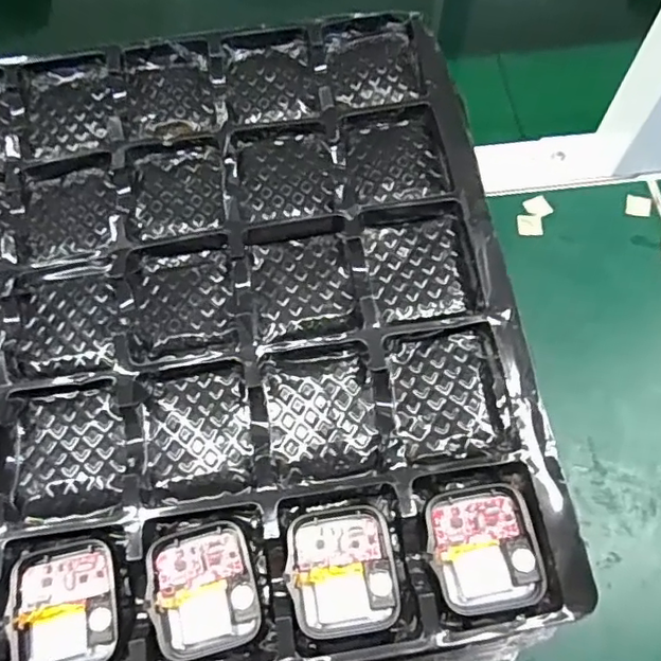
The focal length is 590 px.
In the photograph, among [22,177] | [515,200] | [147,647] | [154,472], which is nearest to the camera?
[147,647]

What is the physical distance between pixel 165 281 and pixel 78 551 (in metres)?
0.115

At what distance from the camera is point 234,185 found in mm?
276

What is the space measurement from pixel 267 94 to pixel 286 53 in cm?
2.9

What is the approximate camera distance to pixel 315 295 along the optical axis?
24.9cm

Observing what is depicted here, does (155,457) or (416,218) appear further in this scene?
(416,218)

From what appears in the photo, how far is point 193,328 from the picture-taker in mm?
243

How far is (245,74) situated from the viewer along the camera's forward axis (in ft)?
0.999

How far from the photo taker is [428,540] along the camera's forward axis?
0.209 metres

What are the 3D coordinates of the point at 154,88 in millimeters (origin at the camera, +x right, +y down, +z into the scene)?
(-88, -120, 302)

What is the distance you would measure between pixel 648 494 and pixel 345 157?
245 mm

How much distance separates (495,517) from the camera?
21.4 centimetres

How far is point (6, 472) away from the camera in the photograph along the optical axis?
0.226 m

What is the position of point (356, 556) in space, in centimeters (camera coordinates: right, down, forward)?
(0.9, 8.2, 21.0)

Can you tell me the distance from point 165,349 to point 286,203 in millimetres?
86

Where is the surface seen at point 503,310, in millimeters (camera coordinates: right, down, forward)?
(68, -7, 237)

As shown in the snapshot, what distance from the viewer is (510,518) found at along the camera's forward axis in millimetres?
213

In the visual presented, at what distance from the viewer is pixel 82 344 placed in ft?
0.808

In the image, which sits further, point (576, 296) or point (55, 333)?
point (576, 296)

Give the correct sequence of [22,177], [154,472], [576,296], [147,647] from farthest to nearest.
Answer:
[576,296] → [22,177] → [154,472] → [147,647]

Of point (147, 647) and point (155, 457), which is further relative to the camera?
point (155, 457)

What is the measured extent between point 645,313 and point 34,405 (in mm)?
345

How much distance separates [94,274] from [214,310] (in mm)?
59
